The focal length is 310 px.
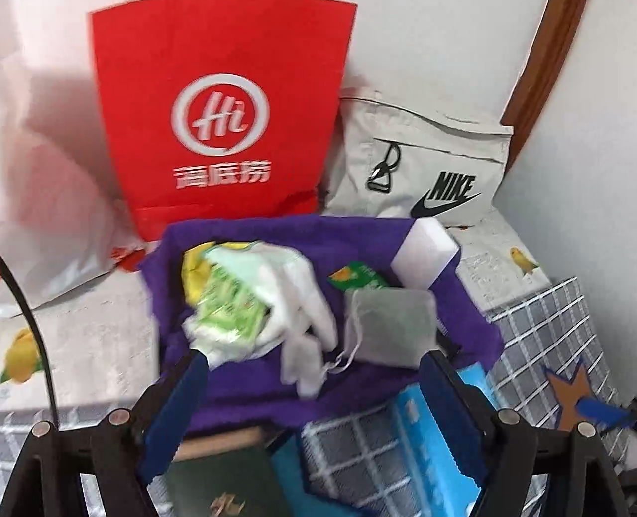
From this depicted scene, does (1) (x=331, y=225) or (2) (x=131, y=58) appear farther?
(1) (x=331, y=225)

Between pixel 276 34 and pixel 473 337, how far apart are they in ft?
1.170

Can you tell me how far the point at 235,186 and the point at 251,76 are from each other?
0.401 feet

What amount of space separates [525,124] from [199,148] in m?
0.670

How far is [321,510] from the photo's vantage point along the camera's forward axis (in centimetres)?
19.6

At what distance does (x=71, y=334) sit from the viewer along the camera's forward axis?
0.239 m

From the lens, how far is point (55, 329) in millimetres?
235

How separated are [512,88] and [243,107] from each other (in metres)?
0.612

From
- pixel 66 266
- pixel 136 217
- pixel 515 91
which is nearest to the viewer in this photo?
pixel 66 266

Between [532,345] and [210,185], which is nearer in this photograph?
[210,185]

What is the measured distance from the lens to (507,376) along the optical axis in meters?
0.311

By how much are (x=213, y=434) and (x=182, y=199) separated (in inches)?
9.26

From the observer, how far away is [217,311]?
9.36 inches

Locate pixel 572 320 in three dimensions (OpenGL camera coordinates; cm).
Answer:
(44.4, -10.1, -38.8)

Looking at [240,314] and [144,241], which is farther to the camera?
[144,241]

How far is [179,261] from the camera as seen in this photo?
298mm

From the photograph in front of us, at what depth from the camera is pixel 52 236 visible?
0.198 m

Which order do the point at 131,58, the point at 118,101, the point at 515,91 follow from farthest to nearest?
1. the point at 515,91
2. the point at 118,101
3. the point at 131,58

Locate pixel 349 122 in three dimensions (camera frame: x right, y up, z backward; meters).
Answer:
(0.037, 0.162, -0.337)

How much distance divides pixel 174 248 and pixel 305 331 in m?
0.162

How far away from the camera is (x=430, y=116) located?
0.341 m

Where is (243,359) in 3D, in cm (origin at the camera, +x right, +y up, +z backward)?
(-6.7, -8.9, -25.4)

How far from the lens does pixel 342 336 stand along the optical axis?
0.302 metres
